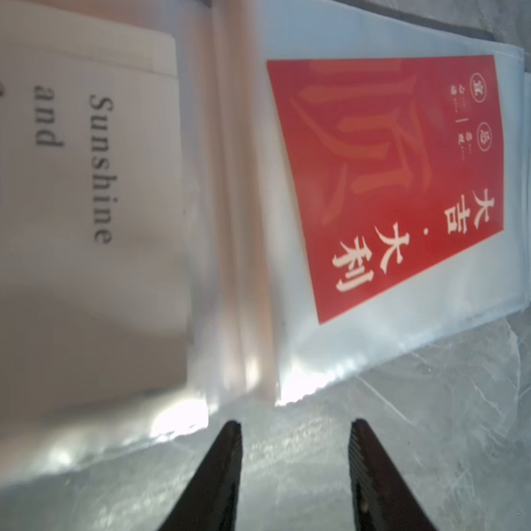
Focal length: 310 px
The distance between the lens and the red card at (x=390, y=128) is 140 millimetres.
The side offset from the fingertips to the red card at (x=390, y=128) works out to 41 millimetres right.
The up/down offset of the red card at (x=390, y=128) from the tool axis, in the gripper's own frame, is 74 millimetres up.
